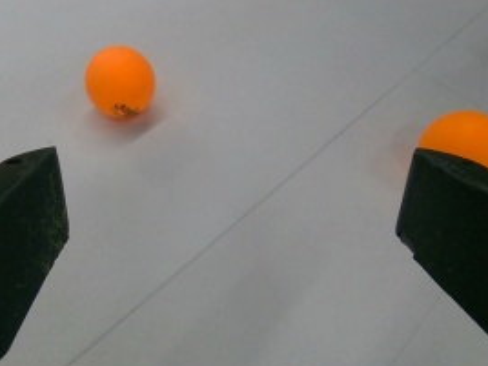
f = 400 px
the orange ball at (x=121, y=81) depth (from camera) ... 21.4 cm.
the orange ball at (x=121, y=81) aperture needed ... 3.7 cm.
